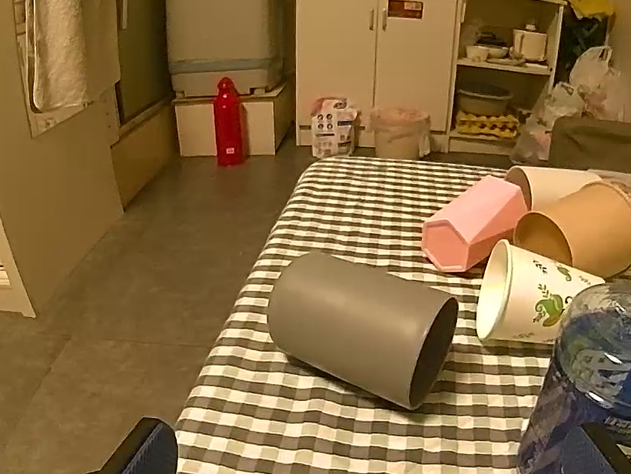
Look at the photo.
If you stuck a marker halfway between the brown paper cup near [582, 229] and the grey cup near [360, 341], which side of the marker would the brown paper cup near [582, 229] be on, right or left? Right.
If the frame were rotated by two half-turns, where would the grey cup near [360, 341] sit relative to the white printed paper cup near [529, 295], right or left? Left.
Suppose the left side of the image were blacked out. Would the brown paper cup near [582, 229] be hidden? No.
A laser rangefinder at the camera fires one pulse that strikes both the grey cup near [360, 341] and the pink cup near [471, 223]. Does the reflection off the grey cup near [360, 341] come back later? No.
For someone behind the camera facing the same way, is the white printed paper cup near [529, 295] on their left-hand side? No.
